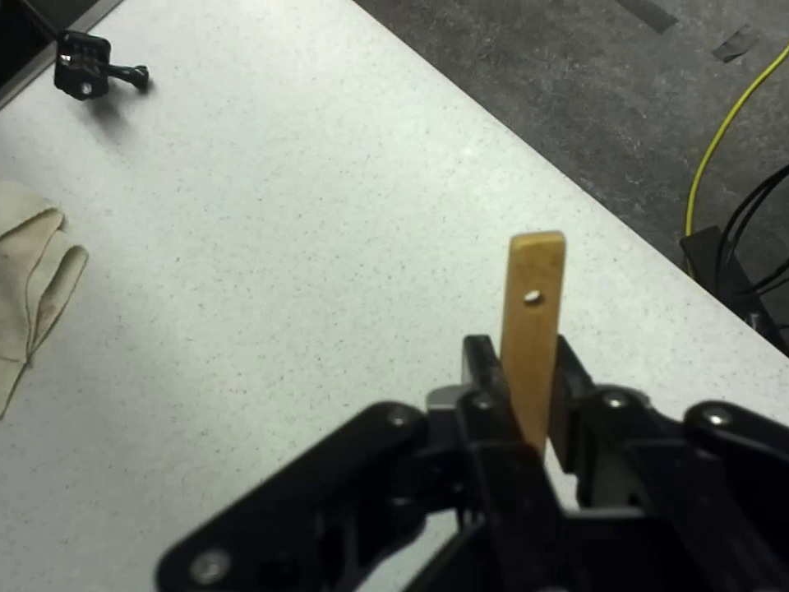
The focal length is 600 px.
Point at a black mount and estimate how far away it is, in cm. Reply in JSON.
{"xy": [82, 66], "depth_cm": 42.7}
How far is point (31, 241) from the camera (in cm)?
43.0
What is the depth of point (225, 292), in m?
0.398
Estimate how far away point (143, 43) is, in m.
0.481
